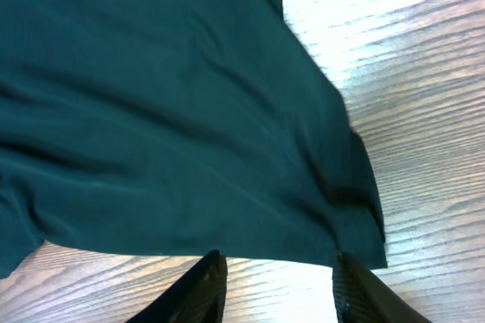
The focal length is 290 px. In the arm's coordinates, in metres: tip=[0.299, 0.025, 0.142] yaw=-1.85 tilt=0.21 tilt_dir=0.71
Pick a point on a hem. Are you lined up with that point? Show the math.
Hem: pixel (353, 242)
Going straight down, the gripper lands at: (311, 147)
Error right in the picture ~ 0.039 m
Error up in the picture ~ -0.082 m
Picture right, in the arm's axes = (cos(yaw), sin(yaw)) = (cos(-1.85), sin(-1.85)) = (-0.276, -0.961)
Picture up, in the arm's axes = (-sin(yaw), cos(yaw)) = (0.961, -0.276)
Move = error right * picture right + error up * picture up = 0.039 * (-0.276, -0.961) + (-0.082) * (0.961, -0.276) = (-0.090, -0.015) m
New position = tip + move = (0.299, 0.025) + (-0.090, -0.015) = (0.209, 0.010) m
Distance to move = sqrt((-0.090)**2 + (-0.015)**2) = 0.091 m
Lined up (within 0.02 m)? 0.091 >= 0.02, so no
